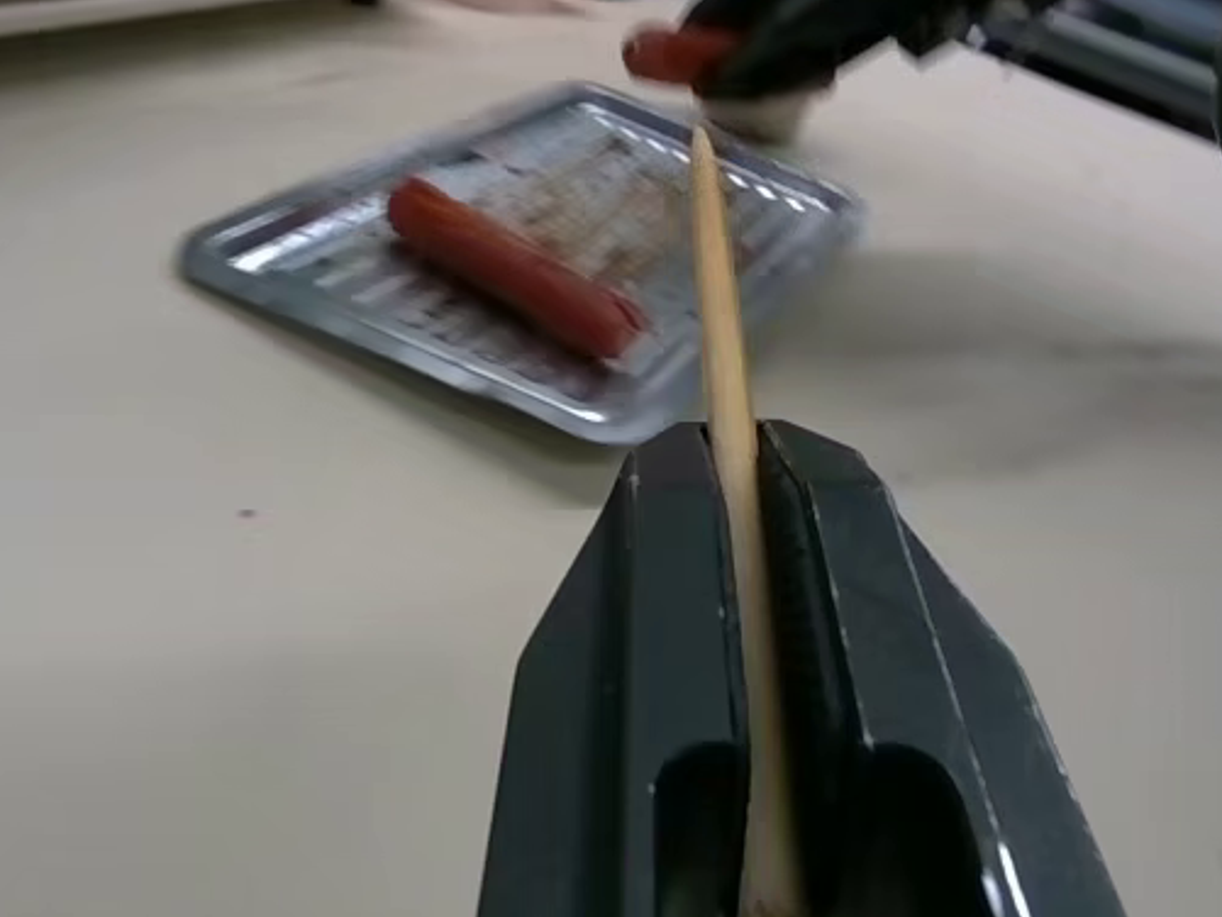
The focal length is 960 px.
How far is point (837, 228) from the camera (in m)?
0.359
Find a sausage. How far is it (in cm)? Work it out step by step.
Position in the image: (454, 235)
Endpoints: (496, 300), (531, 241)
Apparent size = sqrt((531 - 496)**2 + (300 - 241)**2) = 69 px
Physical size ~ 1.8 cm
Distance = focal length * physical size / apparent size = 960 * 1.8 / 69 = 25.0 cm
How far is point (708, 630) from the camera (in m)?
0.064
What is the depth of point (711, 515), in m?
0.074
